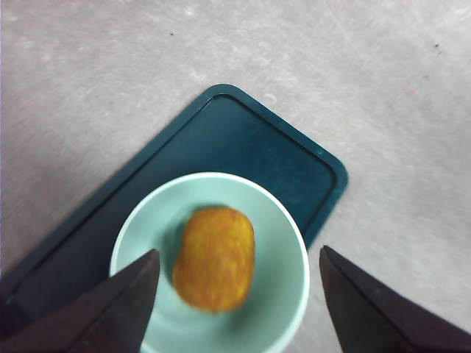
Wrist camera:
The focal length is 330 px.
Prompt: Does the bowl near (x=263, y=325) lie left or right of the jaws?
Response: right

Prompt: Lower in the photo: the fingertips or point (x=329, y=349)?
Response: point (x=329, y=349)

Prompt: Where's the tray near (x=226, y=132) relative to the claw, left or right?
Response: left

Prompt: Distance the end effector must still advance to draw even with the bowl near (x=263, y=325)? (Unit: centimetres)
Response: 6.7

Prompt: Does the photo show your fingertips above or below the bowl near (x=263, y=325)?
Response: above

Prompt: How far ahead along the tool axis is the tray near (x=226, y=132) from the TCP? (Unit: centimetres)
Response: 20.6

